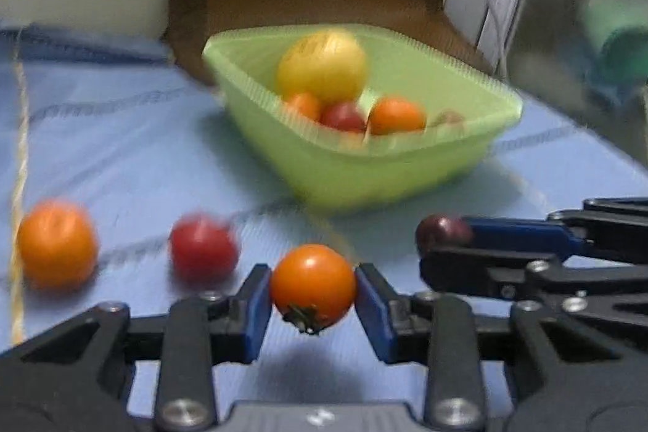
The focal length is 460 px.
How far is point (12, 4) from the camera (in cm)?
33.3
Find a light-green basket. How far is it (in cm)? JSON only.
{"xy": [371, 171], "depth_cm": 22.9}
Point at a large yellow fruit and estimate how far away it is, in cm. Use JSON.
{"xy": [323, 63], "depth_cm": 29.4}
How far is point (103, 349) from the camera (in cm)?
7.4
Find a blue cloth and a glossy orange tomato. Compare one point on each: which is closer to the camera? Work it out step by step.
Blue cloth: pixel (112, 146), depth ≈ 27.2 cm
Glossy orange tomato: pixel (312, 288), depth ≈ 13.3 cm
Depths: 13.3 < 27.2
Answer: glossy orange tomato
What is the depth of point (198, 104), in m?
0.339
